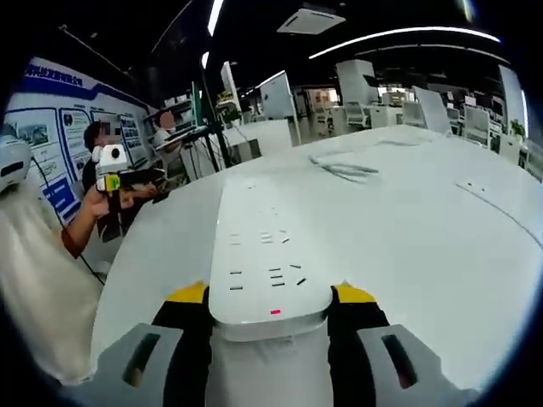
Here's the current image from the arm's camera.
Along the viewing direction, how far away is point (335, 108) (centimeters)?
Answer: Approximately 357.0 centimeters.
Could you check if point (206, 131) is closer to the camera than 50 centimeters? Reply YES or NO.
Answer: NO
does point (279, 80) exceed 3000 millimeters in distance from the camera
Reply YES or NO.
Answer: NO
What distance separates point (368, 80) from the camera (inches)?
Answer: It's 124.3 inches away.
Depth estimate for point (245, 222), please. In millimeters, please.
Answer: 153 millimeters or so.
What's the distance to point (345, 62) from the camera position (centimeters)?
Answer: Depth: 446.8 centimeters.
